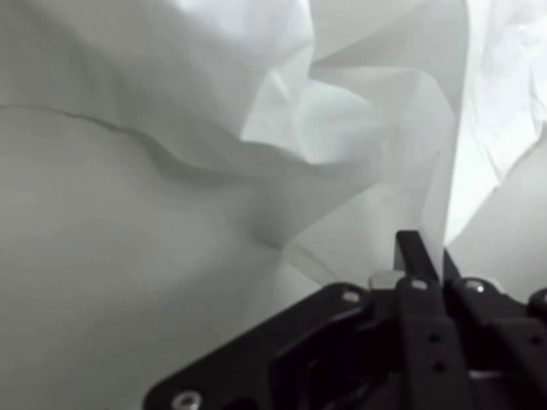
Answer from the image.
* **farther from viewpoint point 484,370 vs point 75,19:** point 75,19
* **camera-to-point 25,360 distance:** 27.7 centimeters
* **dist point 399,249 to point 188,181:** 11.3 centimeters
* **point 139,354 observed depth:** 29.6 centimeters
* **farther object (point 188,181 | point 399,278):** point 188,181
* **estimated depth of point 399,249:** 15.4 centimeters
